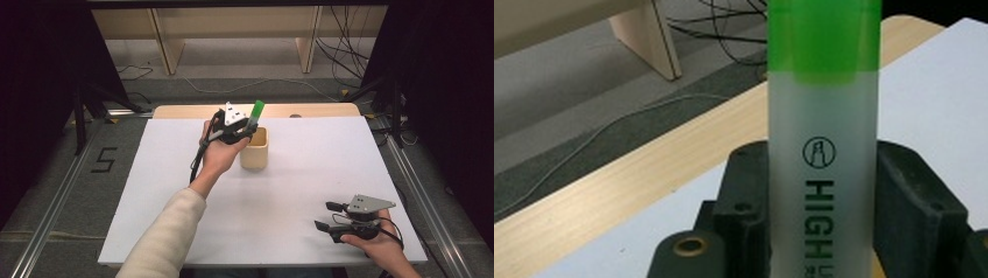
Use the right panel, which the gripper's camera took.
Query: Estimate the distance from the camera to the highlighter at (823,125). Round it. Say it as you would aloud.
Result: Eight centimetres
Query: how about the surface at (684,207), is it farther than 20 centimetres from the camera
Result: Yes
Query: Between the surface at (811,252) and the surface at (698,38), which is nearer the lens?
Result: The surface at (811,252)
